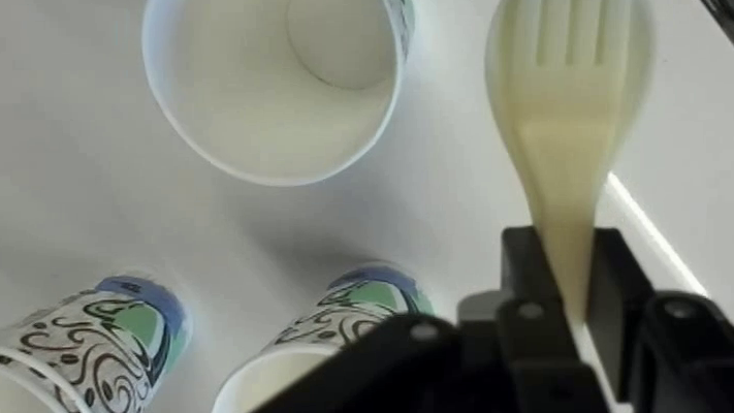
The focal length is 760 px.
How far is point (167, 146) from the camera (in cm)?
38.5
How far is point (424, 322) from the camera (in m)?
0.122
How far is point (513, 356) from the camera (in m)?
0.113
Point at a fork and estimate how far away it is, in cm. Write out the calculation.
Position in the image: (565, 55)
Edge pixels: (493, 113), (636, 110)
Size in the image = √((636 - 493)² + (113 - 110)²) = 143 px
Actual size ≈ 3.3 cm
Distance = focal length · actual size / size in the image = 760 · 3.3 / 143 = 17.5 cm
